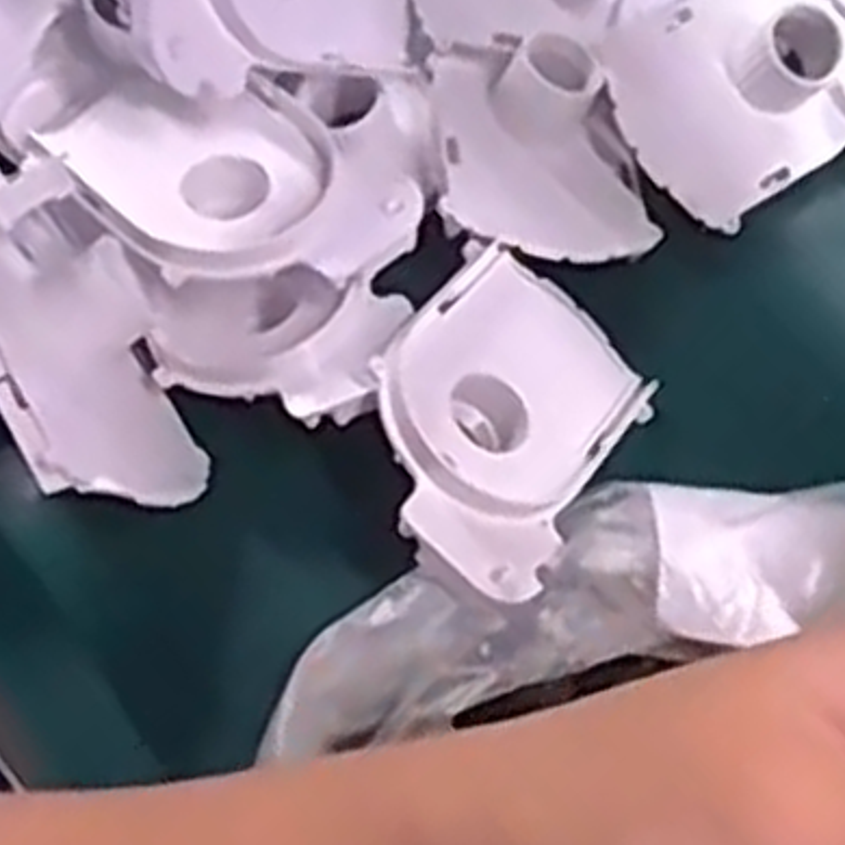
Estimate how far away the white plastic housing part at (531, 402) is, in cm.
42.1
